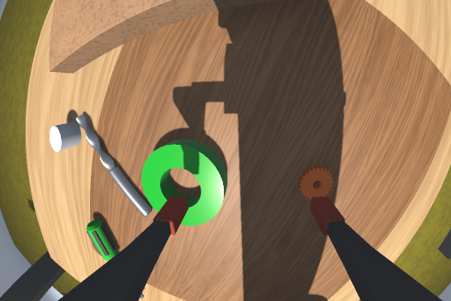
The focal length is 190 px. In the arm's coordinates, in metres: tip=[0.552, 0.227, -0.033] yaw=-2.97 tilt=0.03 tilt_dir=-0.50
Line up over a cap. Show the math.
Cap: at (64, 136)
Where the gripper would land: (250, 175)
Offset right in the picture ≈ -0.171 m
Offset up in the picture ≈ 0.037 m
Picture right, in the arm's axes = (cos(yaw), sin(yaw)) = (cos(-2.97), sin(-2.97)) = (-0.985, -0.171)
Picture up, in the arm's axes = (-sin(yaw), cos(yaw)) = (0.171, -0.985)
Move = offset right × picture right + offset up × picture up = -0.171 × (-0.985, -0.171) + 0.037 × (0.171, -0.985) = (0.175, -0.007) m
Goal = tip + move = (0.552, 0.227) + (0.175, -0.007) = (0.727, 0.220) m
Length of the move = √(0.175² + (-0.007)²) = 0.175 m
Lined up before the move (within 0.02 m)? 0.175 ≥ 0.02, so no
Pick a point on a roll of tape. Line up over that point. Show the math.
Roll of tape: at (193, 162)
Where the gripper would land: (250, 175)
Offset right in the picture ≈ -0.038 m
Offset up in the picture ≈ 0.017 m
Picture right, in the arm's axes = (cos(yaw), sin(yaw)) = (cos(-2.97), sin(-2.97)) = (-0.985, -0.171)
Picture up, in the arm's axes = (-sin(yaw), cos(yaw)) = (0.171, -0.985)
Move = offset right × picture right + offset up × picture up = -0.038 × (-0.985, -0.171) + 0.017 × (0.171, -0.985) = (0.040, -0.010) m
Goal = tip + move = (0.552, 0.227) + (0.040, -0.010) = (0.592, 0.217) m
Length of the move = √(0.040² + (-0.010)²) = 0.041 m
Lined up before the move (within 0.02 m)? 0.041 ≥ 0.02, so no
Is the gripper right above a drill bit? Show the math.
Drill bit: at (114, 169)
Where the gripper would land: (250, 175)
Offset right in the picture ≈ -0.119 m
Offset up in the picture ≈ 0.003 m
Picture right, in the arm's axes = (cos(yaw), sin(yaw)) = (cos(-2.97), sin(-2.97)) = (-0.985, -0.171)
Picture up, in the arm's axes = (-sin(yaw), cos(yaw)) = (0.171, -0.985)
Move = offset right × picture right + offset up × picture up = -0.119 × (-0.985, -0.171) + 0.003 × (0.171, -0.985) = (0.118, 0.017) m
Goal = tip + move = (0.552, 0.227) + (0.118, 0.017) = (0.670, 0.244) m
Length of the move = √(0.118² + 0.017²) = 0.119 m
Lined up (within 0.02 m)? 0.119 ≥ 0.02, so no
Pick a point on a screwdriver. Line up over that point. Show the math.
Screwdriver: at (102, 241)
Where the gripper would land: (250, 175)
Offset right in the picture ≈ -0.161 m
Offset up in the picture ≈ -0.079 m
Picture right, in the arm's axes = (cos(yaw), sin(yaw)) = (cos(-2.97), sin(-2.97)) = (-0.985, -0.171)
Picture up, in the arm's axes = (-sin(yaw), cos(yaw)) = (0.171, -0.985)
Move = offset right × picture right + offset up × picture up = -0.161 × (-0.985, -0.171) + (-0.079) × (0.171, -0.985) = (0.145, 0.105) m
Goal = tip + move = (0.552, 0.227) + (0.145, 0.105) = (0.697, 0.332) m
Length of the move = √(0.145² + 0.105²) = 0.179 m
Lined up before the move (within 0.02 m)? 0.179 ≥ 0.02, so no
